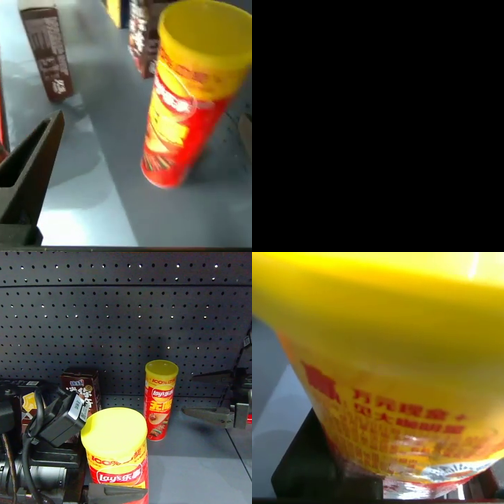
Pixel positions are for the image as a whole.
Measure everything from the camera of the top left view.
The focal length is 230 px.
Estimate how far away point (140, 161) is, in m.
0.331
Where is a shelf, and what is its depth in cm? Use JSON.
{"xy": [103, 146], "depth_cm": 34.1}
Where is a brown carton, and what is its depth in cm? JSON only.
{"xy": [47, 51], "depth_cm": 30.7}
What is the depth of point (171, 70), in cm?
16.1
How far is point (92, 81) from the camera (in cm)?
41.1
